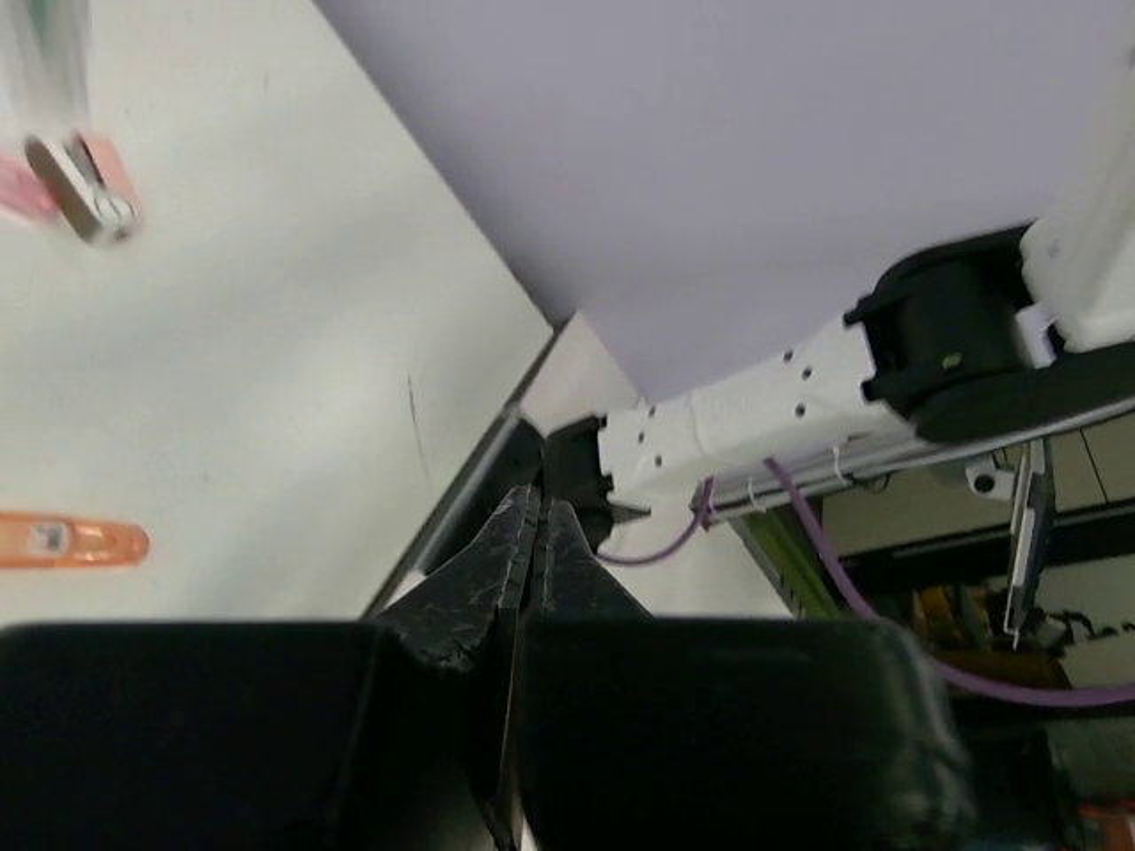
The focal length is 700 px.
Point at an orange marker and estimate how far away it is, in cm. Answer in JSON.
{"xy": [32, 539], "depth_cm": 33.6}
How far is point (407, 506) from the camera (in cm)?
53.6
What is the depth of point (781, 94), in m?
0.60
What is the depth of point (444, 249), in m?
0.67
